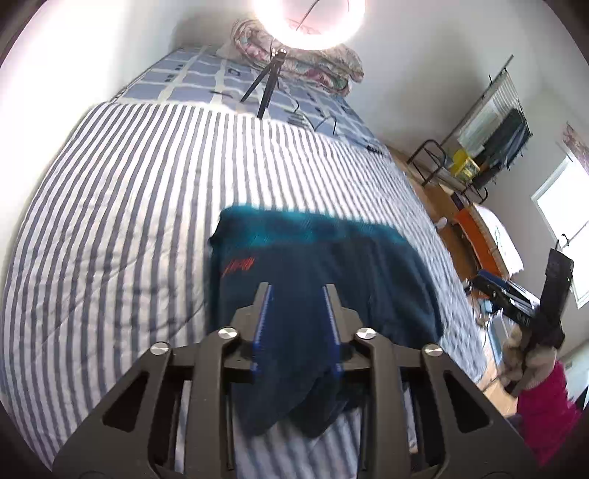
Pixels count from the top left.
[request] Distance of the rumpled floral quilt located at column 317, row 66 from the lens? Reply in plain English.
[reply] Looking through the camera, the rumpled floral quilt located at column 317, row 66 is about 99.1 cm away.
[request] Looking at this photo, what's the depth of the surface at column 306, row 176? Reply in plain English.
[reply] The depth of the surface at column 306, row 176 is 48.3 cm.
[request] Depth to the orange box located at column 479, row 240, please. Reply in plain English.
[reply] The camera is separated from the orange box located at column 479, row 240 by 148.8 cm.
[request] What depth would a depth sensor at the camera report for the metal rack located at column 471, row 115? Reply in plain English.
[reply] The distance between the camera and the metal rack located at column 471, row 115 comes out to 154.7 cm.
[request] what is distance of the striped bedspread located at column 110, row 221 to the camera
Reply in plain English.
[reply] Measured from the camera, the striped bedspread located at column 110, row 221 is 23.1 cm away.
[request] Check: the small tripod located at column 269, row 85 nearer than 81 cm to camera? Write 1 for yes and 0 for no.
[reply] 1
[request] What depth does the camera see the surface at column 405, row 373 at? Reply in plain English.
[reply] The surface at column 405, row 373 sits 6.1 cm from the camera.
